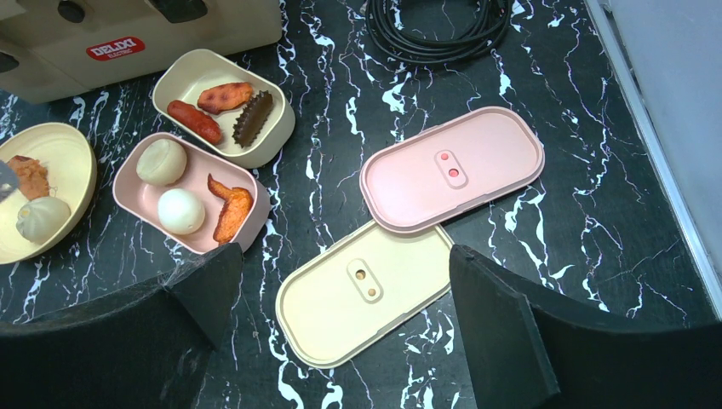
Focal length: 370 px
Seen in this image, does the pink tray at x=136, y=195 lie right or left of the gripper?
left

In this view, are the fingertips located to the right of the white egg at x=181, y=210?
yes

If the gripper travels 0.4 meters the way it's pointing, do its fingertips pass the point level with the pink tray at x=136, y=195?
yes

